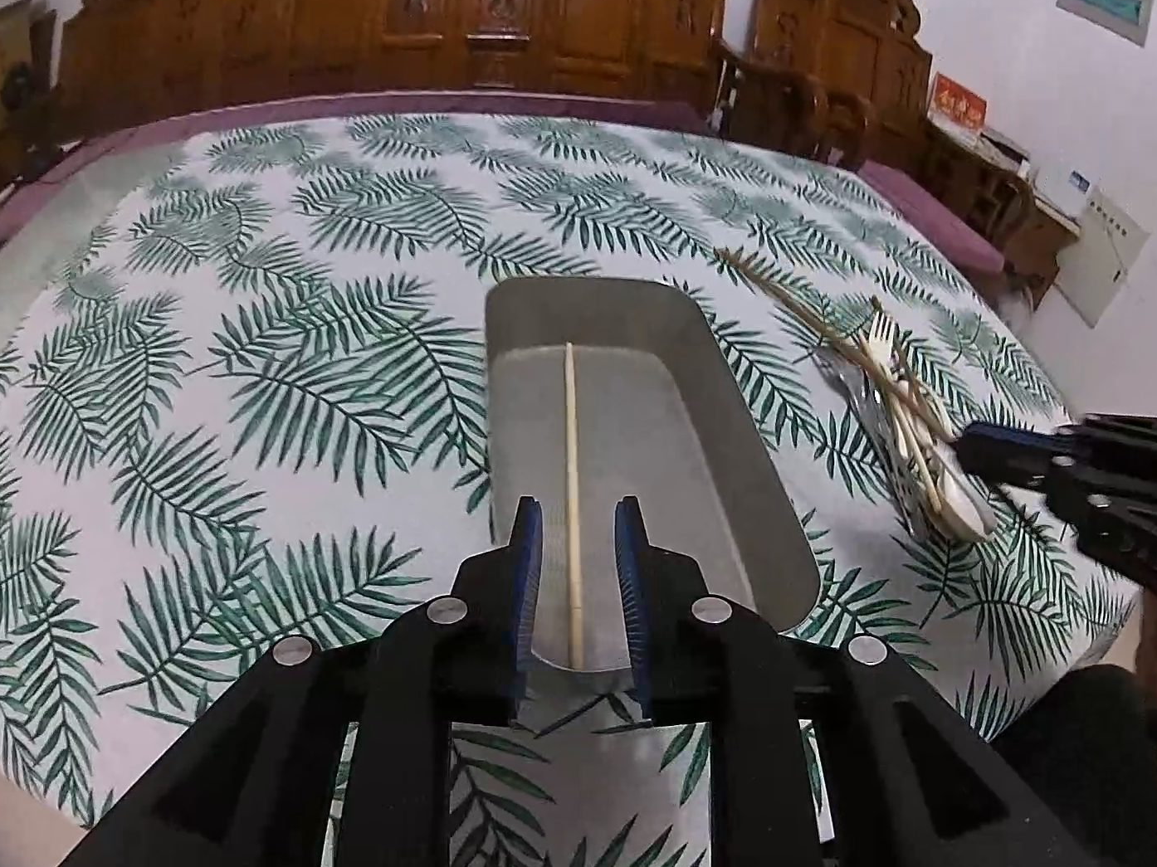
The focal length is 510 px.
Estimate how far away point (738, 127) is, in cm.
104.8
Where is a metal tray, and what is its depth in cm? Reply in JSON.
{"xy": [690, 420], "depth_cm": 29.7}
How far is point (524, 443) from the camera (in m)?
0.27
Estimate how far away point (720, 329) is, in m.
0.37
